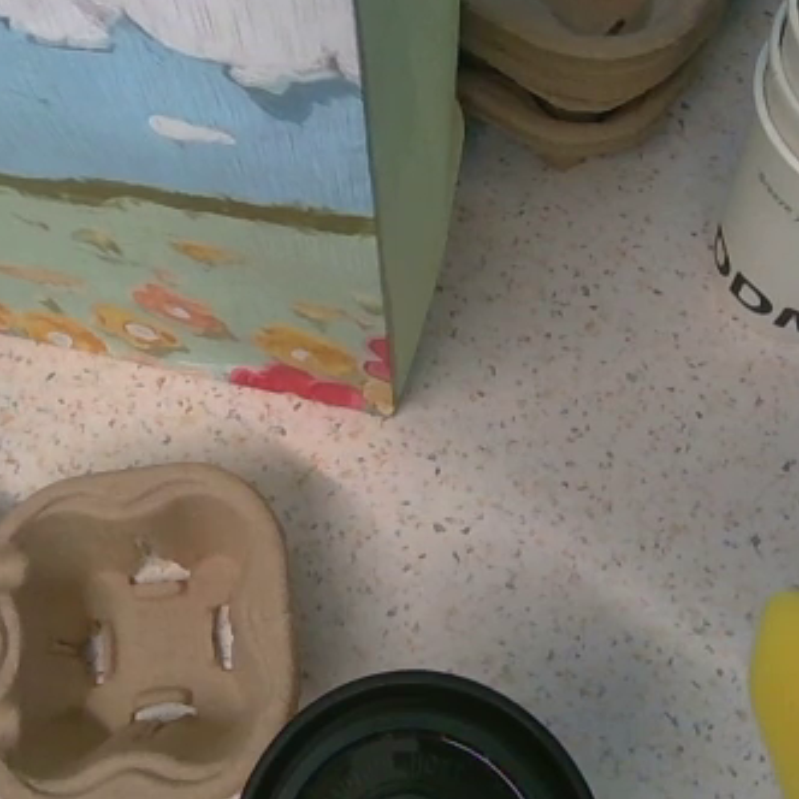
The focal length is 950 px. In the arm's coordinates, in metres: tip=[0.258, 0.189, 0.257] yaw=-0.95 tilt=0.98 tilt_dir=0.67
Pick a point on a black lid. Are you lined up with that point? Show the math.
Black lid: pixel (419, 776)
Going straight down, the gripper lands at: (396, 744)
Offset right in the image ≈ 0.005 m
Offset up in the image ≈ -0.007 m
Image right, in the arm's axes = (cos(yaw), sin(yaw)) = (cos(-0.95), sin(-0.95)) = (0.582, -0.813)
Image up, in the arm's axes = (-sin(yaw), cos(yaw)) = (0.813, 0.582)
Move = offset right * image right + offset up * image up = 0.005 * (0.582, -0.813) + (-0.007) * (0.813, 0.582) = (-0.003, -0.008) m
Target = tip + move = (0.258, 0.189) + (-0.003, -0.008) = (0.255, 0.181) m
Length of the move = sqrt((-0.003)^2 + (-0.008)^2) = 0.009 m
Lined up (within 0.02 m)? 0.009 < 0.02, so yes
